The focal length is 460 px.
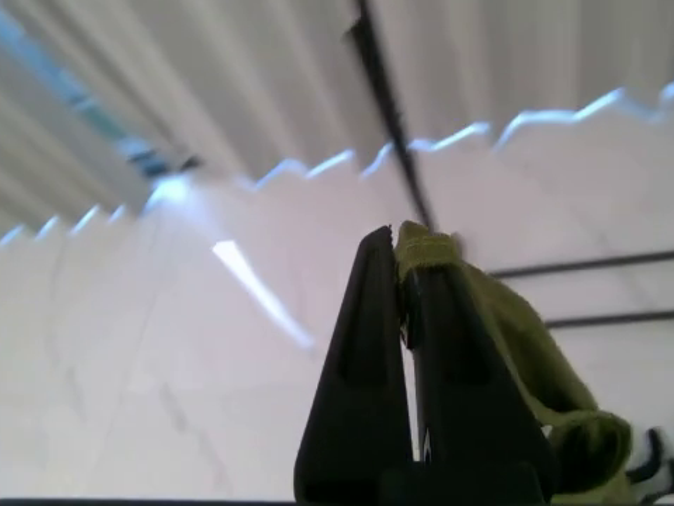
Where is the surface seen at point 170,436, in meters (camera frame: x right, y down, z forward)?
(-0.425, 0.471, 1.185)

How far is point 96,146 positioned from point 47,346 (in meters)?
0.68

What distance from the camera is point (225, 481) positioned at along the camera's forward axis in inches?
41.91

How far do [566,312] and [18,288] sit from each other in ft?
6.10

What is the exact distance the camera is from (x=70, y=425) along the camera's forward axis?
51.73 inches

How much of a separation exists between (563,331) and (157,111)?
135.9 centimetres

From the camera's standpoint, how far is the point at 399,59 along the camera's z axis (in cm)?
121.8

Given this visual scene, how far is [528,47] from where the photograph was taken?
3.808 feet

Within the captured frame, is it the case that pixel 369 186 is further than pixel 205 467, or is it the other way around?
pixel 369 186

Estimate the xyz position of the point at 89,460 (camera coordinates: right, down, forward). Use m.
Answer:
(-0.652, 0.547, 1.224)

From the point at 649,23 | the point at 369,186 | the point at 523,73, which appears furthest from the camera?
the point at 369,186

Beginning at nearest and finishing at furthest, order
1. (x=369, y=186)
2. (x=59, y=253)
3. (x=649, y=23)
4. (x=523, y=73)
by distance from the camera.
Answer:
(x=649, y=23) < (x=523, y=73) < (x=369, y=186) < (x=59, y=253)

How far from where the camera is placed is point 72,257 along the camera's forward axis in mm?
1744

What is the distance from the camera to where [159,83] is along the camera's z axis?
1.39m

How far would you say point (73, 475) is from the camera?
1.22 meters

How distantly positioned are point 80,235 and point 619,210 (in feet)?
6.01

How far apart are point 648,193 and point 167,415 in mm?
1354

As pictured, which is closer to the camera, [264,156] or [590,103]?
[590,103]

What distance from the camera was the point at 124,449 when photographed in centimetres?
120.9

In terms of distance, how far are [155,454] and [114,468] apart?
0.386ft

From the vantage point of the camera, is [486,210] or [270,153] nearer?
[486,210]

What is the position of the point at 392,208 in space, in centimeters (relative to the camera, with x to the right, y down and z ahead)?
(16.6, -13.0, 135.0)

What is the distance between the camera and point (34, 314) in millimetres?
1638
